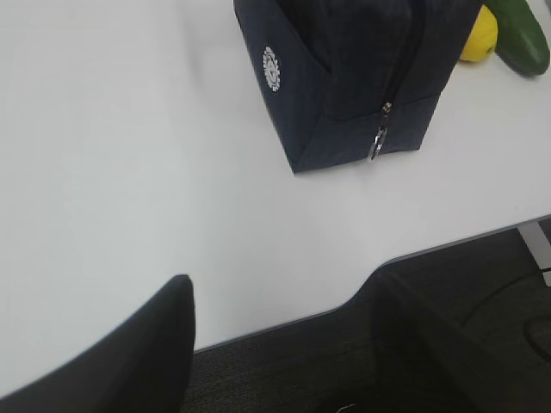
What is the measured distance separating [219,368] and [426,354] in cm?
94.8

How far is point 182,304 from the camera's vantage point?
106 millimetres

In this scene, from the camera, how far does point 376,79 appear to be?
0.852 feet

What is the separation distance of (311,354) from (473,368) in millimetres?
959

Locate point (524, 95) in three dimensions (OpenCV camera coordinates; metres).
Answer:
(0.246, -0.096, 0.423)

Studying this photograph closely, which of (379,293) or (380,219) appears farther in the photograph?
(380,219)

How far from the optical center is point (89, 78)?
39.9 centimetres

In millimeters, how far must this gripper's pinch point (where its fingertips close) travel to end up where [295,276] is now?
210

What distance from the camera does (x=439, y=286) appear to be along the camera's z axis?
107.7 cm

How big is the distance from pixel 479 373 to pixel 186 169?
316 mm

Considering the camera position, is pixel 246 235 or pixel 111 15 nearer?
pixel 246 235

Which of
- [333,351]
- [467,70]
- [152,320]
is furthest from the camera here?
[333,351]

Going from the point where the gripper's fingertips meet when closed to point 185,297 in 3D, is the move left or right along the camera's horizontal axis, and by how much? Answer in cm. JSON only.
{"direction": "left", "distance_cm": 2.5}

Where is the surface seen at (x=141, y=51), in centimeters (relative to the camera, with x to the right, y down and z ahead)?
(-13.1, -13.8, 41.7)

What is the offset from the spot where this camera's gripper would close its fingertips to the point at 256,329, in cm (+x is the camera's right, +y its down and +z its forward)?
(-1.6, 6.8, 18.8)

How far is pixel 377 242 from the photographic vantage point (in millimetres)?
344

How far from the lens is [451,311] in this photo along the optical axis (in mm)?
1053

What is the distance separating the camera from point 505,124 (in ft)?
1.330

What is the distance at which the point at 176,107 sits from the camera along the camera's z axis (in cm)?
39.0

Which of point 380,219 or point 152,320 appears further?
point 380,219

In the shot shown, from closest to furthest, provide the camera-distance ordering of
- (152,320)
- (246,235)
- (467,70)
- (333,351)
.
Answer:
(152,320) < (246,235) < (467,70) < (333,351)

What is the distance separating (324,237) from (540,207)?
192 millimetres

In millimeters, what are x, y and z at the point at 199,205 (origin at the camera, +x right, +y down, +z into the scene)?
(-63, 11, 349)

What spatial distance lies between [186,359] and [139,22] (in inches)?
15.98

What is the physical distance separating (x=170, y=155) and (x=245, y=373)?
722 mm

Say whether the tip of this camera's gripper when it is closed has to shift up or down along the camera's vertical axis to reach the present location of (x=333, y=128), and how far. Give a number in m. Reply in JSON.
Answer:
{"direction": "up", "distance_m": 0.076}

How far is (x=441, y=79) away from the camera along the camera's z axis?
0.287m
